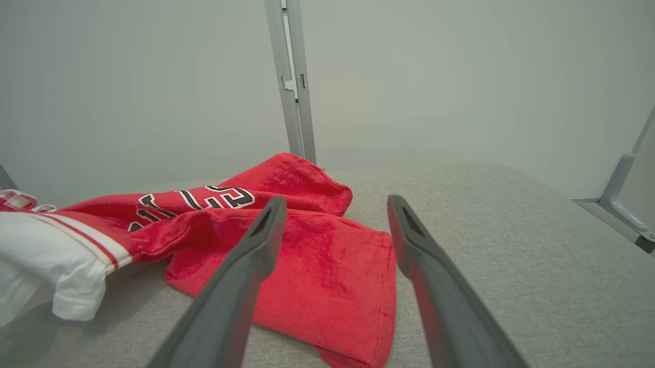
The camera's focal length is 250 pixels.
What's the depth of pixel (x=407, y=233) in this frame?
86 millimetres

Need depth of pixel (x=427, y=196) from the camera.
354 millimetres

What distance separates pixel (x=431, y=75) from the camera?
638 millimetres

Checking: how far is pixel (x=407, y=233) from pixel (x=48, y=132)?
1072 millimetres

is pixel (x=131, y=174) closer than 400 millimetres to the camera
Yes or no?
no

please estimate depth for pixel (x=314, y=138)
726 millimetres

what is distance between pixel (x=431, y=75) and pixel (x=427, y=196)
427 millimetres

